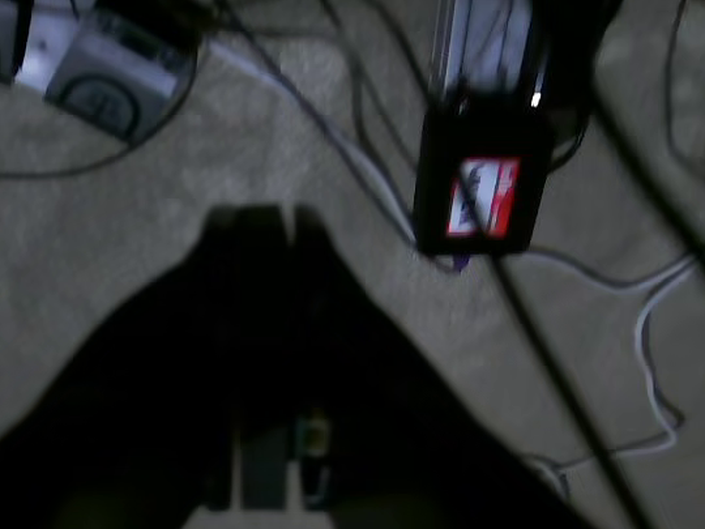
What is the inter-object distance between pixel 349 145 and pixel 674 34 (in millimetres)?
292

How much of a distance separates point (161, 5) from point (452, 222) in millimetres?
294

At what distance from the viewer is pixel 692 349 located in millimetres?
884

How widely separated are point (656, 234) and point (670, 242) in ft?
0.062

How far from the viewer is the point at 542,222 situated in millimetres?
759

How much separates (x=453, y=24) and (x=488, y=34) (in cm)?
2.7

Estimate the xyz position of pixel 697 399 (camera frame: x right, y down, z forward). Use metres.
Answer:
(0.417, 0.165, 0.936)

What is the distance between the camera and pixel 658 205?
0.756 meters

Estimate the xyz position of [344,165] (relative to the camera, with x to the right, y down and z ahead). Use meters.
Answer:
(-0.010, -0.090, 0.648)

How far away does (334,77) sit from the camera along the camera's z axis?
59.6 cm

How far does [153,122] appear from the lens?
574mm

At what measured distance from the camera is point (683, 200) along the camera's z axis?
75.1 centimetres

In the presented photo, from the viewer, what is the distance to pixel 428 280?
0.779m

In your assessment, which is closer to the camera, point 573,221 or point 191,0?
point 191,0

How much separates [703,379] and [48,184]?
2.568ft

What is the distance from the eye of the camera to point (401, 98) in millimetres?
615

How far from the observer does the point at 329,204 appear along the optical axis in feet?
2.203

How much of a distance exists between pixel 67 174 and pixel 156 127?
4.13 inches

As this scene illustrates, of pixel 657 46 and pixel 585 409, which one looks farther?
pixel 585 409

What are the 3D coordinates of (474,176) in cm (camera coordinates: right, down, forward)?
(9.5, -7.1, 59.0)

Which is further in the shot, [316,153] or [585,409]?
[585,409]
